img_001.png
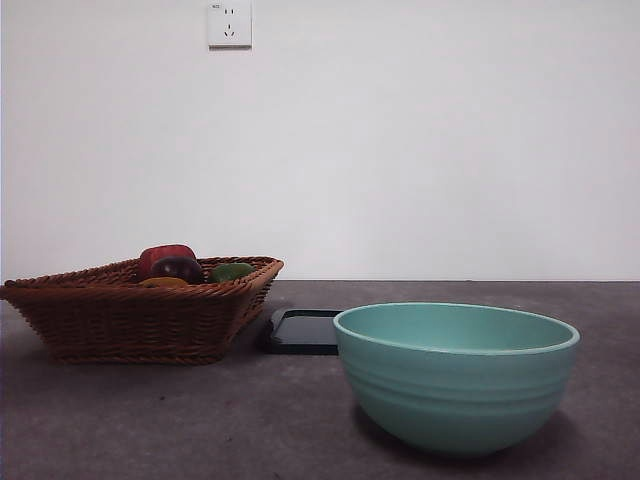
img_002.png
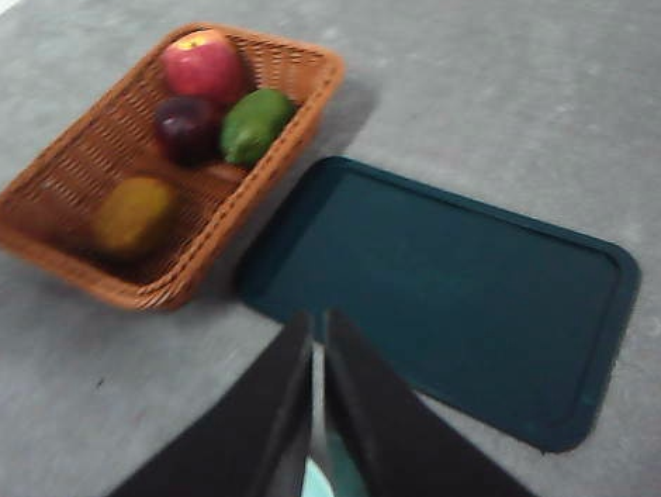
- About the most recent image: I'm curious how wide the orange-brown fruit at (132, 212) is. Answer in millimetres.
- About 57 mm, judging by the image.
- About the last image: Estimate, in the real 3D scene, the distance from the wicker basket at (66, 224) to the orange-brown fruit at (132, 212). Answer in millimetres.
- The distance is about 95 mm.
